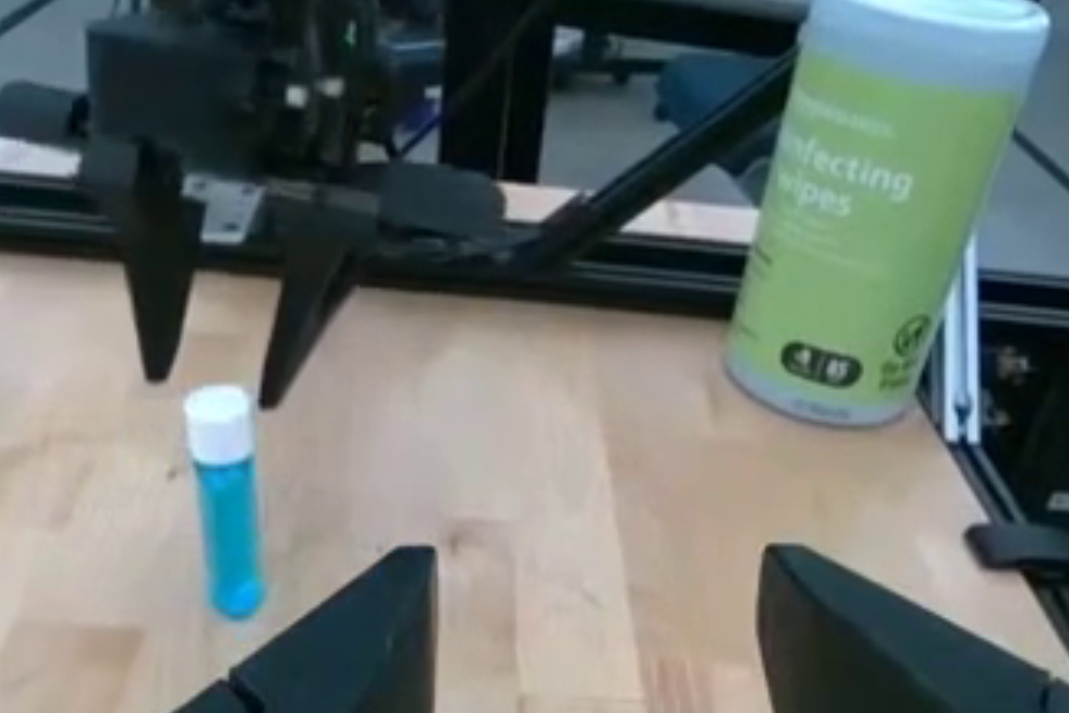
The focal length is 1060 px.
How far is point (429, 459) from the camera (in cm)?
50.8
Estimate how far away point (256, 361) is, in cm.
56.4
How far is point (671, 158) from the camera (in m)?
0.60
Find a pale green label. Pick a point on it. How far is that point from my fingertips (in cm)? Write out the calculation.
Where the fingertips would meet: pixel (597, 581), depth: about 11.0 cm
Pale green label: pixel (887, 152), depth: about 49.0 cm
Ahead = object depth - fingertip depth = 49.0 - 11.0 = 38.0 cm
Right of the fingertips: about 17.0 cm
Down from the fingertips: about -13.2 cm
Total distance = sqrt(ahead^2 + right^2 + down^2) = sqrt(38.0^2 + 17.0^2 + (-13.2)^2) = 43.7 cm
